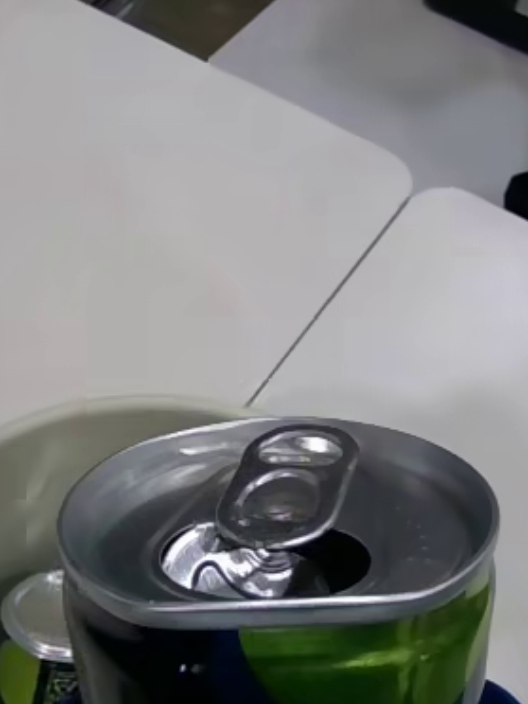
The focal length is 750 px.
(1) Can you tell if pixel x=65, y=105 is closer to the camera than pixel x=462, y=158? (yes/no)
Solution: Yes.
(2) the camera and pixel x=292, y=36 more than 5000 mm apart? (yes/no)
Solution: No.
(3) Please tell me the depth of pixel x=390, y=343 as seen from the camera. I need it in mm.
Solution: Approximately 562 mm.
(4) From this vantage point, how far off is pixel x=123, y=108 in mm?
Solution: Approximately 692 mm.
